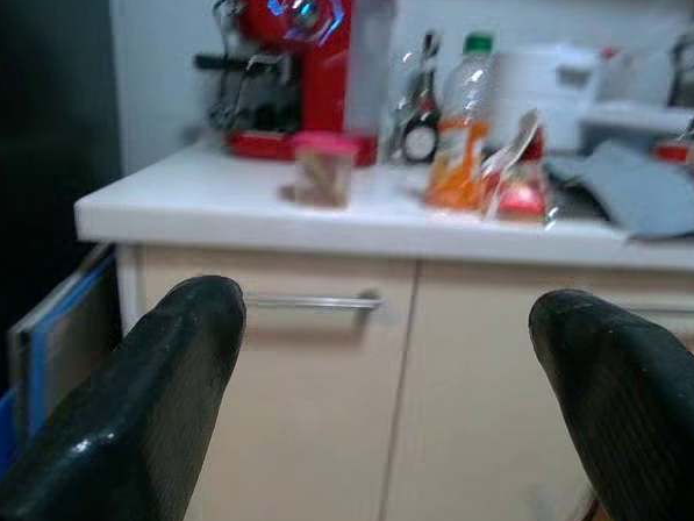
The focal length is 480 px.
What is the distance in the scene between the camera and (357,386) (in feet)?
1.822

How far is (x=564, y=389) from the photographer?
8.8 centimetres

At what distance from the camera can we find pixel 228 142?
800 mm

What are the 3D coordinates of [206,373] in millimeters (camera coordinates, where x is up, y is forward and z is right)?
(-19, 80, -23)

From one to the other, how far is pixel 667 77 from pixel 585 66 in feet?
0.650

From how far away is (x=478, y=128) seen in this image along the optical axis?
1.646 feet

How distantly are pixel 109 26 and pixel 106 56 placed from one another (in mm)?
58

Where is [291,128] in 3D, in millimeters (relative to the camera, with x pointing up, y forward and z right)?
(222, 801, -94)

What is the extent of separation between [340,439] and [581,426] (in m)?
0.536

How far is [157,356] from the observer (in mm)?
67

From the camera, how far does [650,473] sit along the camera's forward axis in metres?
0.064

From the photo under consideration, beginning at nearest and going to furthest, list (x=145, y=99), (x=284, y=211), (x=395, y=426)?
1. (x=284, y=211)
2. (x=395, y=426)
3. (x=145, y=99)

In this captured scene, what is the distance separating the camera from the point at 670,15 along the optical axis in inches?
37.47

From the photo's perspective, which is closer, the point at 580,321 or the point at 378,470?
the point at 580,321

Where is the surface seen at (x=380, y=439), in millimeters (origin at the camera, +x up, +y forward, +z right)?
(-221, 588, 42)

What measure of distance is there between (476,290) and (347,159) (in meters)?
0.201

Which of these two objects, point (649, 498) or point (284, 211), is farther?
point (284, 211)

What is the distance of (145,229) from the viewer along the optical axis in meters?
0.453

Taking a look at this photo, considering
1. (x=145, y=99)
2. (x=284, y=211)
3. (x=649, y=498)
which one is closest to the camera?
(x=649, y=498)

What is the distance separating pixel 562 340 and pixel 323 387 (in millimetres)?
485

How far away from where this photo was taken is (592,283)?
1.749 feet

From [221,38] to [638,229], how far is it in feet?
2.575

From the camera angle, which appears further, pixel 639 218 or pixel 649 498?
pixel 639 218
